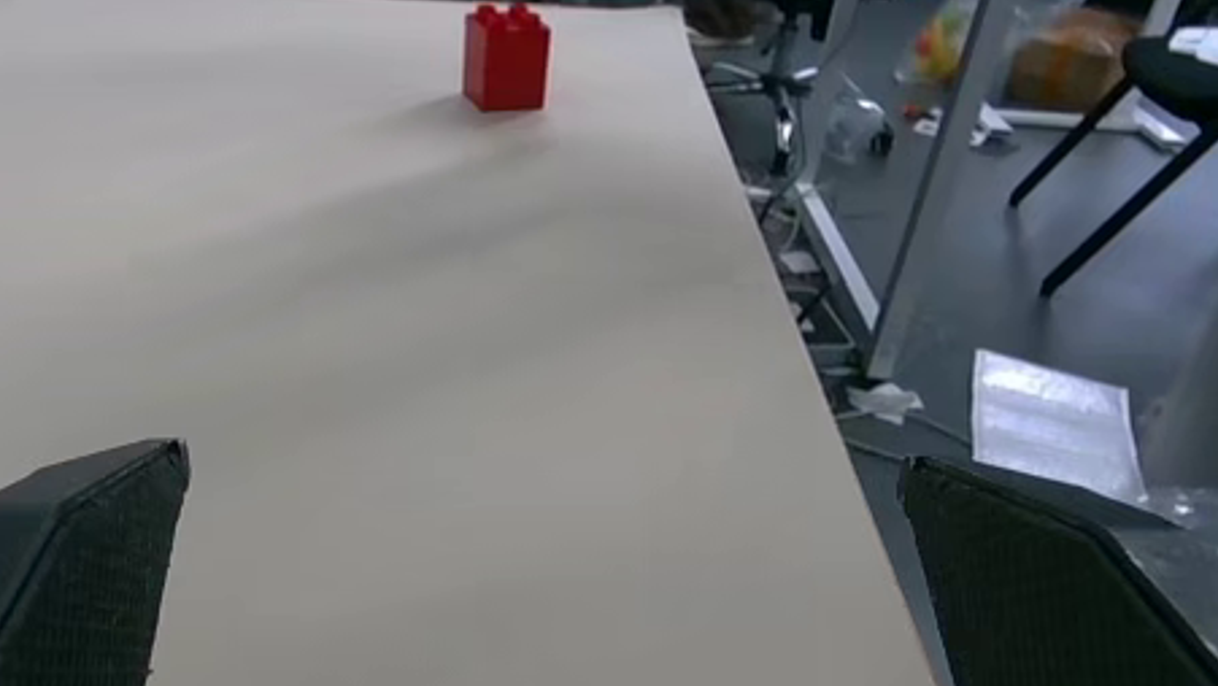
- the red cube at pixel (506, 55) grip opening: 1.7 inches
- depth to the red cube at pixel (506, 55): 19.9 inches
